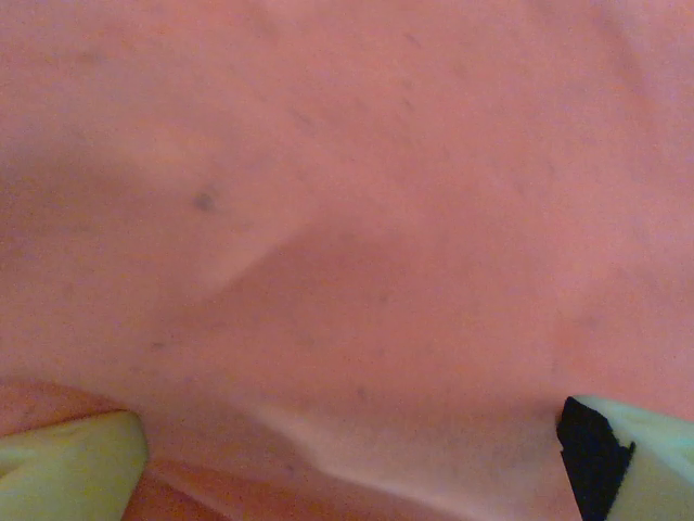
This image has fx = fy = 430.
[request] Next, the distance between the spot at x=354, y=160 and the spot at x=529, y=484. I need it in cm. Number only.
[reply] 10.5
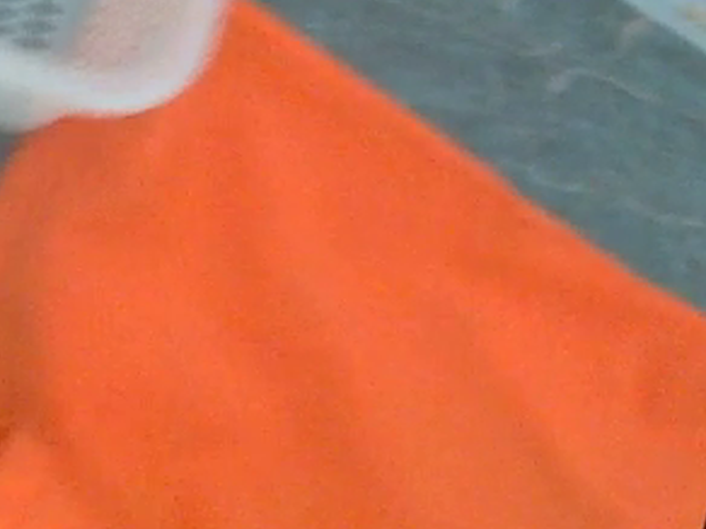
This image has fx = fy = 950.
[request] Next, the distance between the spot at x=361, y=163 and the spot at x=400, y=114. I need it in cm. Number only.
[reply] 3.5
